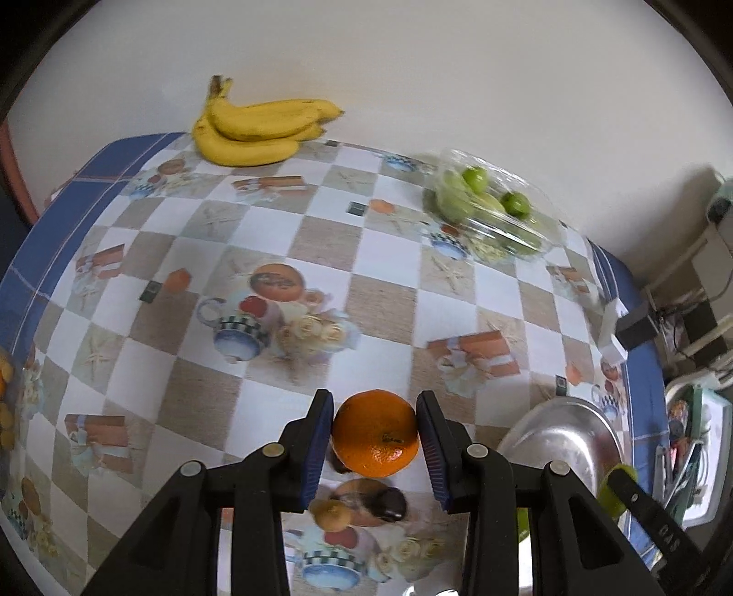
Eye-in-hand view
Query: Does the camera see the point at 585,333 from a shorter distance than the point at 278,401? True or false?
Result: false
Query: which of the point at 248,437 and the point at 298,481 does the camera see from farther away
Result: point at 248,437
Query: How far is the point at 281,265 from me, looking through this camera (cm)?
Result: 25
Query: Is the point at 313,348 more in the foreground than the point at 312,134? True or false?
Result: true
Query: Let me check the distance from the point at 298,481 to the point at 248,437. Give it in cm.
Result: 14
